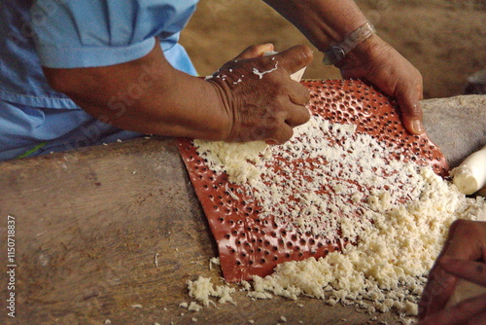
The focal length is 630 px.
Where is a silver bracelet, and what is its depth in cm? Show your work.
Location: (348, 44)
Edge pixels: (323, 62), (372, 25)
Apparent size = sqrt((372 - 323)^2 + (62 - 25)^2) = 61 px
Actual size: about 7.0 cm
Distance = focal length * actual size / apparent size = 630 * 7.0 / 61 = 72.3 cm
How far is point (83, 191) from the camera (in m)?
0.529
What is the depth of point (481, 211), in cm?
62.5
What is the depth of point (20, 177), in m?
0.521
